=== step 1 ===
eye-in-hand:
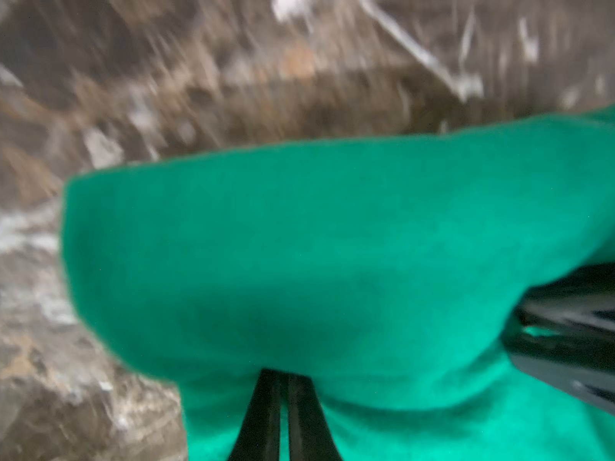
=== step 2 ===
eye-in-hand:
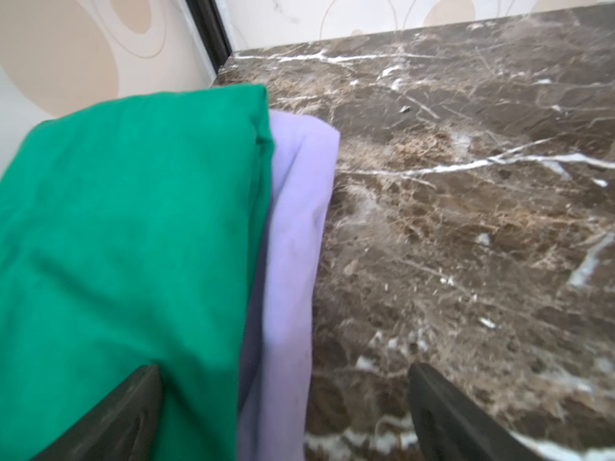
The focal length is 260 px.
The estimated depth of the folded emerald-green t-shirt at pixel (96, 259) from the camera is 0.11 m.
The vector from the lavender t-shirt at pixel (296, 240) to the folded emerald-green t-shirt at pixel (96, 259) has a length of 0.10 m.
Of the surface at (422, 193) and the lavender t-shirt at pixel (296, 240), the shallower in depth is the lavender t-shirt at pixel (296, 240).
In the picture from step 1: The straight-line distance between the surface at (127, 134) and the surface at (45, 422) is 0.11 m.
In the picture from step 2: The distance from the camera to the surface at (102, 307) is 0.10 m.
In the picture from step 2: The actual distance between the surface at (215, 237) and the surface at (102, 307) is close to 0.05 m.
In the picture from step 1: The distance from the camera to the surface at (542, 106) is 0.09 m.
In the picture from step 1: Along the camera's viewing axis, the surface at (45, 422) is 0.09 m out.
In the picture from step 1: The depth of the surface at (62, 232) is 0.07 m.
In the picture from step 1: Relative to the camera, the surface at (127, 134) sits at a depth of 0.07 m.
